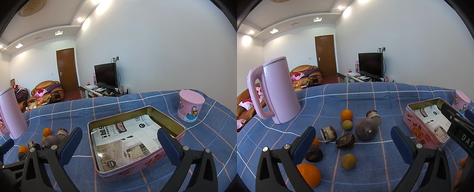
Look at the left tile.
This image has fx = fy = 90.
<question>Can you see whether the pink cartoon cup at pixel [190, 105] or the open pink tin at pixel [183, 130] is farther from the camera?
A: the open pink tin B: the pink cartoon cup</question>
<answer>B</answer>
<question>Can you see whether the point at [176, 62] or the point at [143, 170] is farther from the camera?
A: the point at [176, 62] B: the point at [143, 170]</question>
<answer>A</answer>
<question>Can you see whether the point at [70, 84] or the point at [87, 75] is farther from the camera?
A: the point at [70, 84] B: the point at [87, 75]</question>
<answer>A</answer>
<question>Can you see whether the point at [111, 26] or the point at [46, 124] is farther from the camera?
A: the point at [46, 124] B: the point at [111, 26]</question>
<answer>B</answer>
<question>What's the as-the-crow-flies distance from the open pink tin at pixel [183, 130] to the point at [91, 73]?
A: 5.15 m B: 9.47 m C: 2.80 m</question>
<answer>C</answer>
